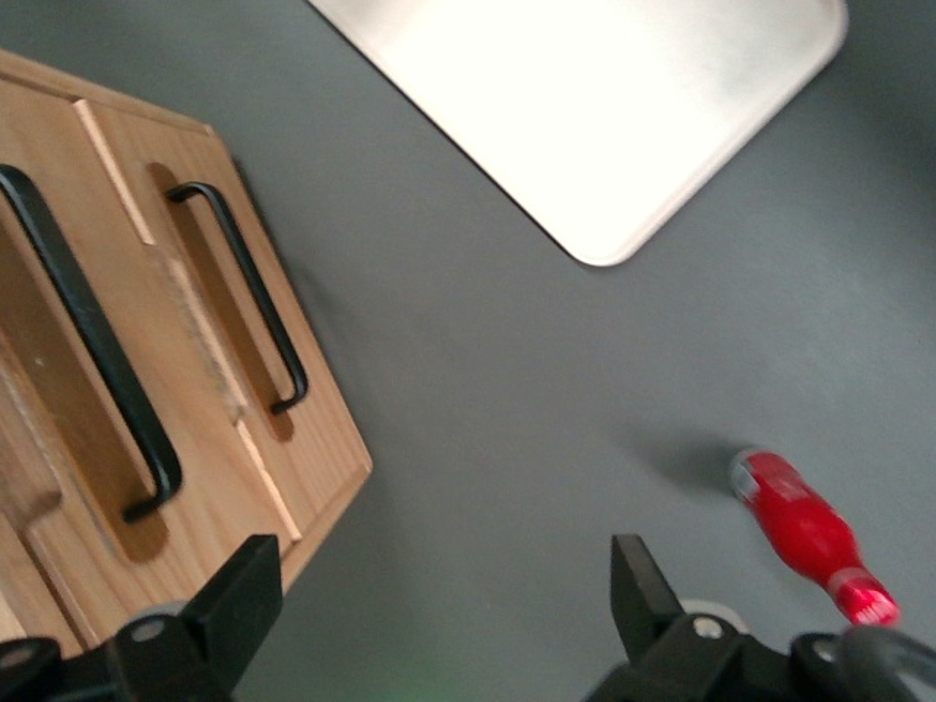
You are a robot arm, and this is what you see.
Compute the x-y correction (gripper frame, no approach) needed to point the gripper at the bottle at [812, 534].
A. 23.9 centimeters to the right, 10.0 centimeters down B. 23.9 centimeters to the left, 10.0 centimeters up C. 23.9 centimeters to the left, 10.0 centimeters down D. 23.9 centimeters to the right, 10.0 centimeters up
A. 23.9 centimeters to the right, 10.0 centimeters down
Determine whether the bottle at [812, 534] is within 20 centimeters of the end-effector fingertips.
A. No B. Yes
A. No
